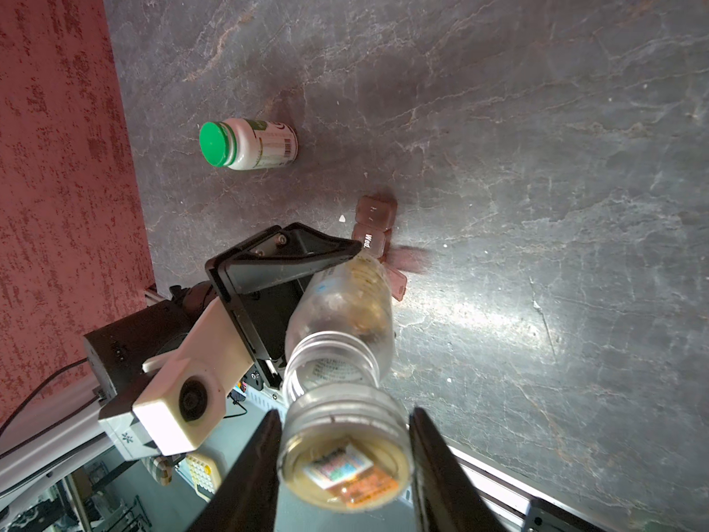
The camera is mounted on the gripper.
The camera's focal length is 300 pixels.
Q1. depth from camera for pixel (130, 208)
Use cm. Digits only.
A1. 65.3

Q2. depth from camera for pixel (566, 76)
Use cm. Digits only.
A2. 23.1

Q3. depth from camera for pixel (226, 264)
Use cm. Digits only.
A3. 18.2

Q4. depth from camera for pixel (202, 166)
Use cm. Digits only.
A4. 47.7

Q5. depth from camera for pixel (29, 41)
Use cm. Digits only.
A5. 47.1

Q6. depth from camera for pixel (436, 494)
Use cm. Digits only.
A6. 7.0

